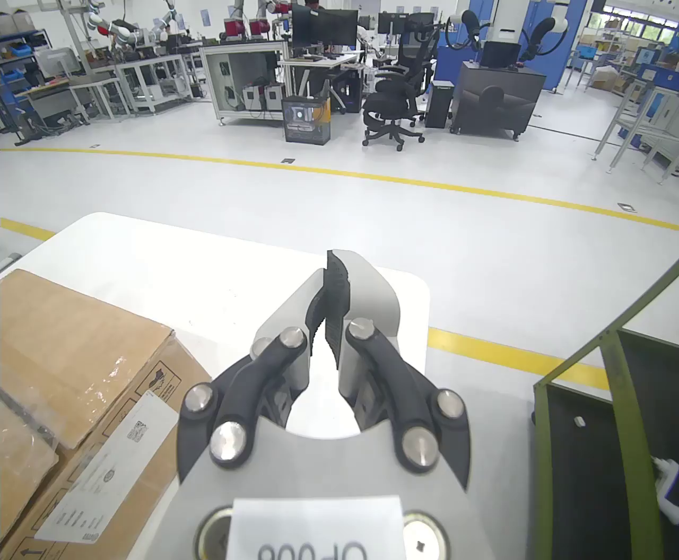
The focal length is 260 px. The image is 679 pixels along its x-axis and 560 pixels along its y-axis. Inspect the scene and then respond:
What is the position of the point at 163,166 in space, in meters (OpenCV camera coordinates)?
(-1.685, -1.047, 2.505)

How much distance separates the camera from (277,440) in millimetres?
59

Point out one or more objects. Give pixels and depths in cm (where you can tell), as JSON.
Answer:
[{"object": "white label", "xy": [112, 466]}, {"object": "green-framed cart", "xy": [609, 370]}, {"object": "box", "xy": [79, 338], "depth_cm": 25.4}]

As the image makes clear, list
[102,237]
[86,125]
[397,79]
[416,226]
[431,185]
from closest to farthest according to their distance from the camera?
[102,237], [416,226], [431,185], [397,79], [86,125]

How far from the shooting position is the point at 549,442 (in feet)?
2.205

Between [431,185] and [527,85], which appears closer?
[431,185]

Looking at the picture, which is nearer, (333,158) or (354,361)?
(354,361)

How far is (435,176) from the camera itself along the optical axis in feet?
7.301

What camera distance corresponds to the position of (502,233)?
5.331 feet

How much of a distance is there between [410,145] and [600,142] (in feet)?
8.107

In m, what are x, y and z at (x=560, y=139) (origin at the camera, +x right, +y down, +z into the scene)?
(2.887, -1.636, 2.939)

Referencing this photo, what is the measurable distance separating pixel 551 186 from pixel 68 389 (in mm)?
2985

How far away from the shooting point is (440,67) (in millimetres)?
3185

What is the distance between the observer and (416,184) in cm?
213.5

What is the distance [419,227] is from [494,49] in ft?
8.653

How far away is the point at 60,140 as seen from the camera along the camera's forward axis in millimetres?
3357

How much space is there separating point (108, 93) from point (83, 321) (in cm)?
572.6

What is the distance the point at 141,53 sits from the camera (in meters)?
3.705
